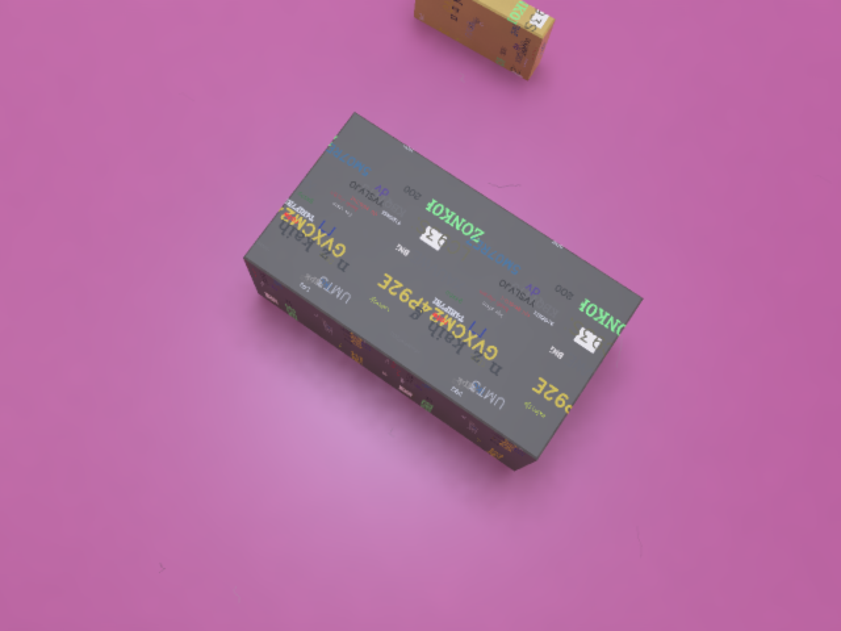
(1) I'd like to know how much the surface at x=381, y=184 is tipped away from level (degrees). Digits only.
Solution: 0
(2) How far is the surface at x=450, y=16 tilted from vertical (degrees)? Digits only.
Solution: 0
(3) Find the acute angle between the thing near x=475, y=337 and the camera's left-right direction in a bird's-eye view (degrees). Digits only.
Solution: 34
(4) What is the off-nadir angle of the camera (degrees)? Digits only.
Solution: 14
